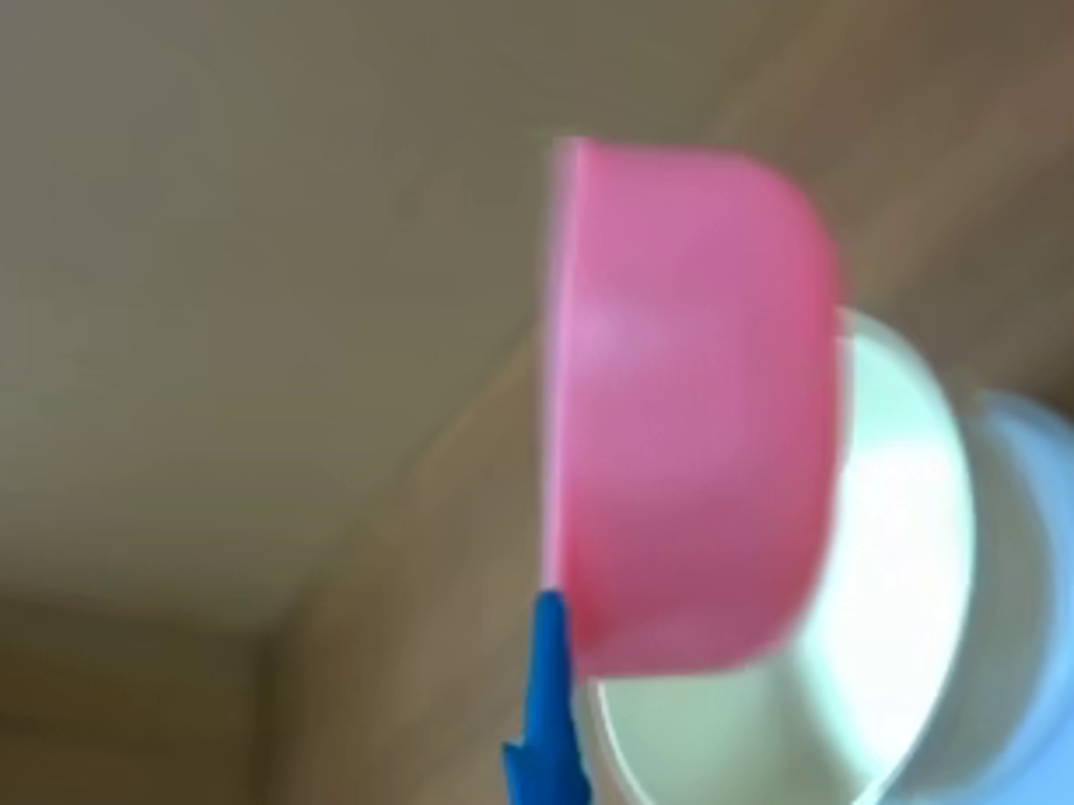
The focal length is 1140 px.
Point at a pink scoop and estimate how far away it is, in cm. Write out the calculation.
Pixel: (690, 267)
Edge pixels: (692, 148), (692, 670)
Span in pixels = 670 − 148 = 522 px
Real span ≈ 7.0 cm
Distance = focal length × real span ÷ span in pixels = 1140 × 7.0 ÷ 522 = 15.3 cm
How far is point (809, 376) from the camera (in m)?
0.138
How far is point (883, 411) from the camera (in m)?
0.374
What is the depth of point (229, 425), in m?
0.813
